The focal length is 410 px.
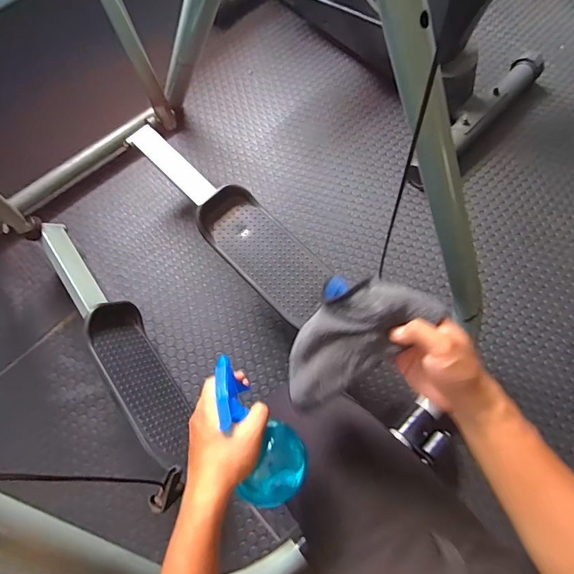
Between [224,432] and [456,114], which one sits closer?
[224,432]

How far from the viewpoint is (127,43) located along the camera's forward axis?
710 millimetres

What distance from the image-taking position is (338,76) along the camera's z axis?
1063 mm

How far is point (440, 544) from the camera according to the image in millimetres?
423

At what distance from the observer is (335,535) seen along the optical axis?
1.600 feet

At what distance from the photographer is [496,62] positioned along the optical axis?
3.569ft

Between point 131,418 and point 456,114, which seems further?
point 456,114

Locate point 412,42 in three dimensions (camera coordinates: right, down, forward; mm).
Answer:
(137, -267, 446)

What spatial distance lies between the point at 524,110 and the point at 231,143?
2.377 feet

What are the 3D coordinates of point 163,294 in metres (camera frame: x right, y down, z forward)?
(-0.264, 0.015, 0.874)

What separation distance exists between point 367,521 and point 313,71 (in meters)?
1.031

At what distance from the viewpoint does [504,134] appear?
97.6 centimetres

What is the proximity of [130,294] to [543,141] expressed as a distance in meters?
1.037

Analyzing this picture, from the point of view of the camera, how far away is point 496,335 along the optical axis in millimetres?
845

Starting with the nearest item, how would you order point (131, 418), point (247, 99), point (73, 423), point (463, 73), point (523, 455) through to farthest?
point (523, 455)
point (131, 418)
point (73, 423)
point (463, 73)
point (247, 99)

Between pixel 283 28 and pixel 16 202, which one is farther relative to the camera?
pixel 283 28

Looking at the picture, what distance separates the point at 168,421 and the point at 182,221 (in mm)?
446

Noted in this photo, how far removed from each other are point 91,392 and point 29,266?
0.330m

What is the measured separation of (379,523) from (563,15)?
1.345 m

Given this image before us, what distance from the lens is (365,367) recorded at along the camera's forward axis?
0.413m

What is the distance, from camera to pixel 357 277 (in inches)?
34.96

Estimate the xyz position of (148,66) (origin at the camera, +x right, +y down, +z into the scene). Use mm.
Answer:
(-261, -414, 766)

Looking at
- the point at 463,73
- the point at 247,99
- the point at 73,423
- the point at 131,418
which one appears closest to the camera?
the point at 131,418
